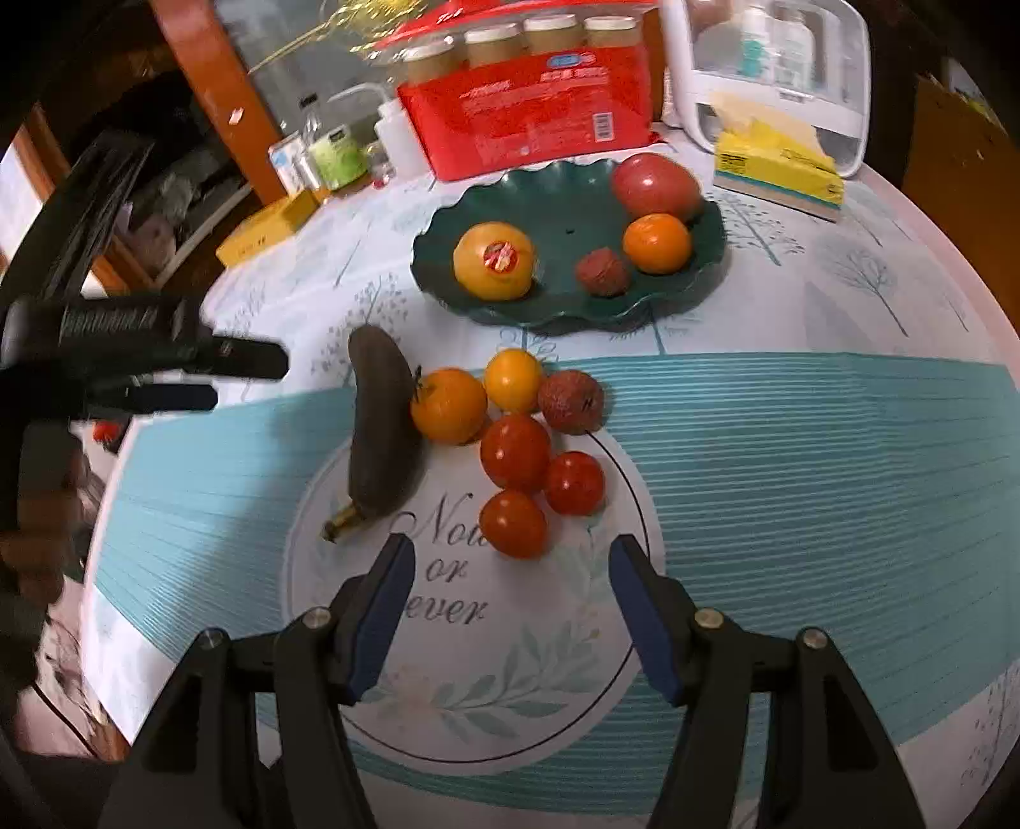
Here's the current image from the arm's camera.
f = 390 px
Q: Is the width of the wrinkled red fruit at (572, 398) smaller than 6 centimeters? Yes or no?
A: Yes
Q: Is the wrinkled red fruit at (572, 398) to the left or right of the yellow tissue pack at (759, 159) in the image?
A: Left
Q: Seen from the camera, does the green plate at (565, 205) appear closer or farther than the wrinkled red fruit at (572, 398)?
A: Farther
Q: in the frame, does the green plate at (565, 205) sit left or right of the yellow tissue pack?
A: Left
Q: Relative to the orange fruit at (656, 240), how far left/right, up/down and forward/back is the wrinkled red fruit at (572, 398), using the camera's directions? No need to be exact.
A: Left by 6 centimeters, then down by 11 centimeters, then back by 3 centimeters
